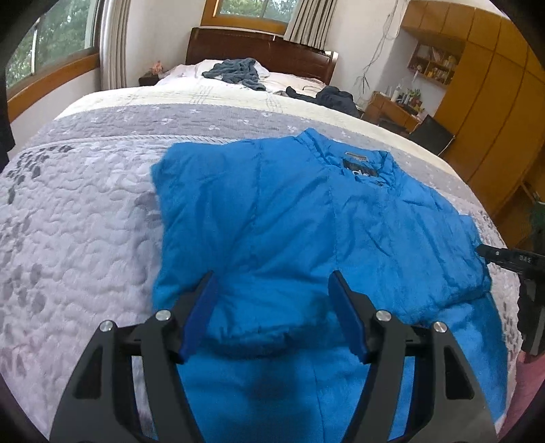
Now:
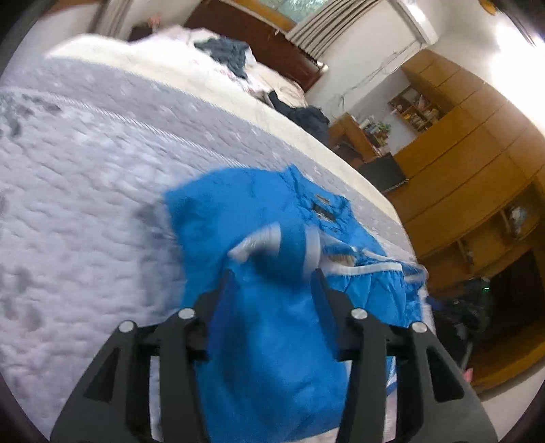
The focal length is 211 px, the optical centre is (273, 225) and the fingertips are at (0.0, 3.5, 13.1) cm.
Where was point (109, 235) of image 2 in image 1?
[110, 225]
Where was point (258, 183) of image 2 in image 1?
[267, 150]
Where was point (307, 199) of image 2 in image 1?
[334, 157]
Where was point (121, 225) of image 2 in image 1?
[121, 215]
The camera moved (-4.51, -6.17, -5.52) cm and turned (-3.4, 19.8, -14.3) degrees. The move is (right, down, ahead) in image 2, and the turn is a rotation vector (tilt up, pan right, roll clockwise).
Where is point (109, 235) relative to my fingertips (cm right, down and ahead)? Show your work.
In image 1: (110, 225)
Lens distortion: too large to triangulate
Depth by eye ~ 14.9 cm
Right of the camera ~ -15.0 cm
Down from the camera ~ 0.9 cm
Offset = (right, down, depth) - fingertips = (-15.0, 0.9, 14.9) - (0.0, 3.5, 13.1) = (-15.0, -2.6, 1.8) cm
Between the fingers? no
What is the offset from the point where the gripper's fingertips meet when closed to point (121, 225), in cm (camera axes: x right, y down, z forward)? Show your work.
In image 1: (121, 215)
Lens distortion: too large to triangulate
Depth by eye ~ 16.1 cm
Right of the camera ~ -14.4 cm
Down from the camera ~ 0.0 cm
Offset = (right, down, depth) - fingertips = (-14.4, 0.0, 16.1) - (0.0, 3.5, 13.1) = (-14.4, -3.5, 3.0) cm
Between the fingers? no
